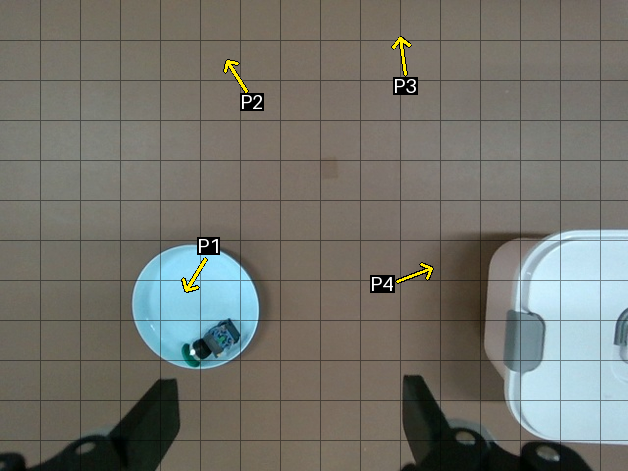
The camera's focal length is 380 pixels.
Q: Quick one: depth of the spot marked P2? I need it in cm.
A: About 52.3 centimetres
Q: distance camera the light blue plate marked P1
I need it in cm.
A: About 56.3 centimetres
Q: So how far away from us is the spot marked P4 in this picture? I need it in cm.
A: About 54.9 centimetres
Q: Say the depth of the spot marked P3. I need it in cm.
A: About 51.2 centimetres
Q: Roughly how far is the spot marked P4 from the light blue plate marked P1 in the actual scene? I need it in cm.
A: About 36.1 centimetres
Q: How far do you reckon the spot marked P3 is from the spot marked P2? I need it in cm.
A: About 23.9 centimetres
